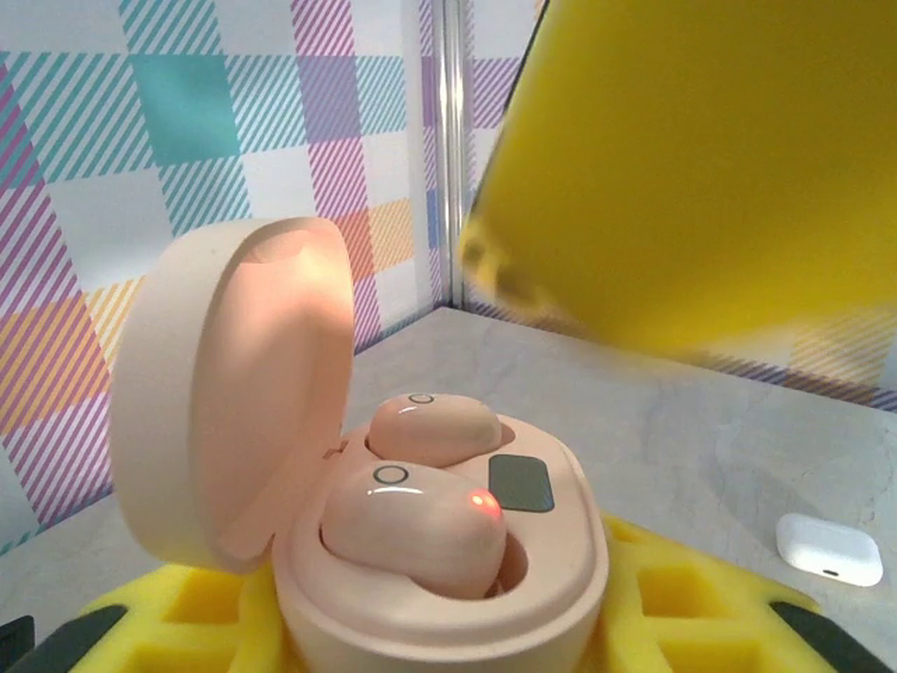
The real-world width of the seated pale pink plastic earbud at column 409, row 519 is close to 12 millimeters.
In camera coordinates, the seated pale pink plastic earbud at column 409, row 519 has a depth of 57 millimeters.
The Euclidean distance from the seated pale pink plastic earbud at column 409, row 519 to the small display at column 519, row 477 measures 23 millimeters.
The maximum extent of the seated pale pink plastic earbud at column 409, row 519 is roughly 20 millimeters.
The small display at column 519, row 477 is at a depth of 75 millimeters.
